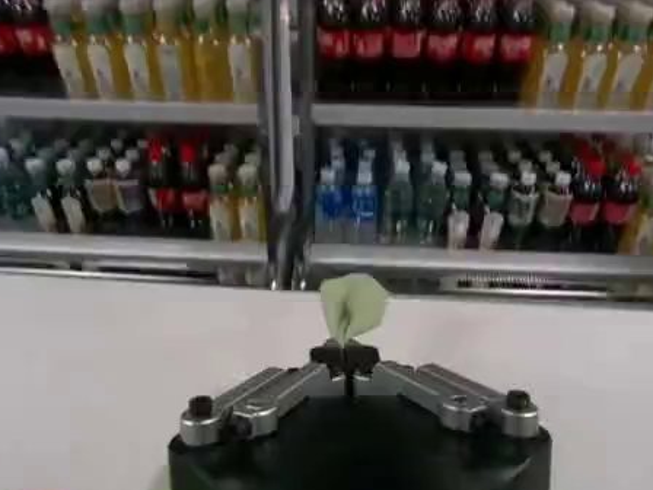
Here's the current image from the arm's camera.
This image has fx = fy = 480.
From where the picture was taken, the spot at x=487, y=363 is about 30.8 centimeters away.
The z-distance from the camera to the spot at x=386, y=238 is 115.1 centimeters.
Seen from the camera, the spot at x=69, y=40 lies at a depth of 99.5 centimeters.
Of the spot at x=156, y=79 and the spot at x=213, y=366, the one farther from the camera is the spot at x=156, y=79.
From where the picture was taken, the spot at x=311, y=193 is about 111.0 centimeters away.
